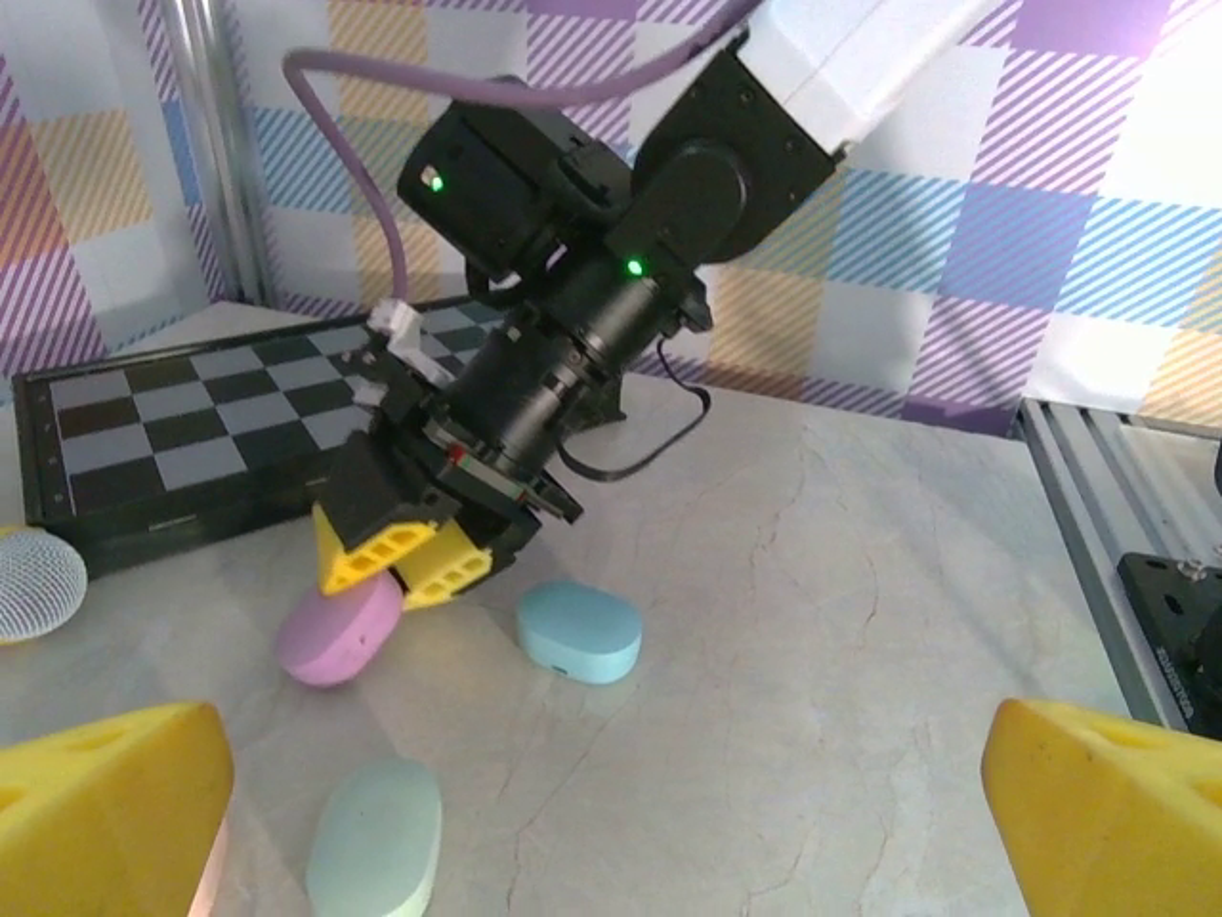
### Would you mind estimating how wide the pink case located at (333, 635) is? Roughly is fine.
6 cm, roughly.

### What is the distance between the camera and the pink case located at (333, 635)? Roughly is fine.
About 32 cm.

